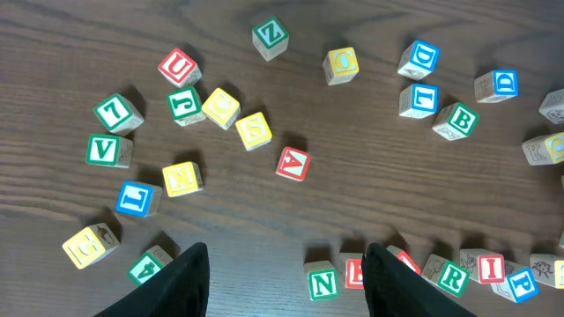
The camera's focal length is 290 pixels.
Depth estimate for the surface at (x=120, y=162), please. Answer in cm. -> About 29.0 cm.
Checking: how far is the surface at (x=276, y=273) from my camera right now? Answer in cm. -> About 31.6 cm.
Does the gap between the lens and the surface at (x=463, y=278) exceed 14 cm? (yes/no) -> Yes.
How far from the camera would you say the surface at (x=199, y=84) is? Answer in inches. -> About 12.9 in.
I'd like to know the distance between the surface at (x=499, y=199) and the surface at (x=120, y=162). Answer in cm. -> About 43.6 cm.
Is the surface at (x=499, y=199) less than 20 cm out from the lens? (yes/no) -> No.
